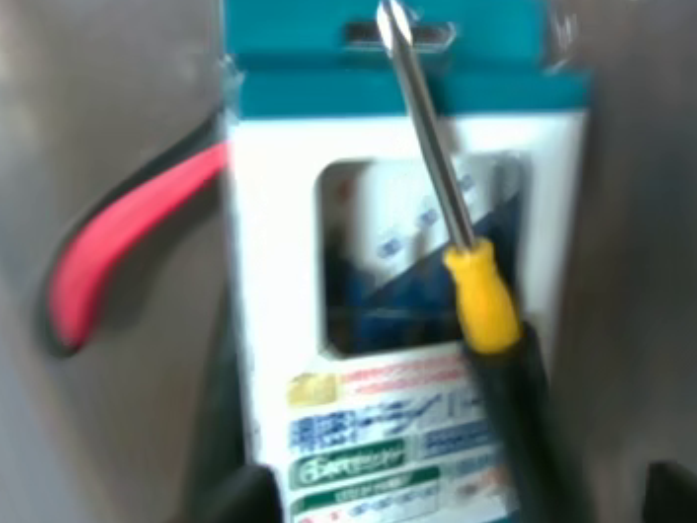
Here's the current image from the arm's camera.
Depth of point (342,257) from the viewer? A rough figure will do.
=> 140 mm
Between point (129,70) and point (299,308), how far is it? A rough figure will do.
=> 75 mm
Based on this photo, what's the distance between point (309,249) and point (684,322)? A rough figure will do.
=> 139 mm
what is distance between point (342,257) and point (48,99)
A rough figure will do.
=> 83 mm
how far away is point (309,249) from the camera in this shot
A rough figure will do.
=> 134 mm
Less than 80 mm between the lens and point (684,322)? Return a boolean.
=> false
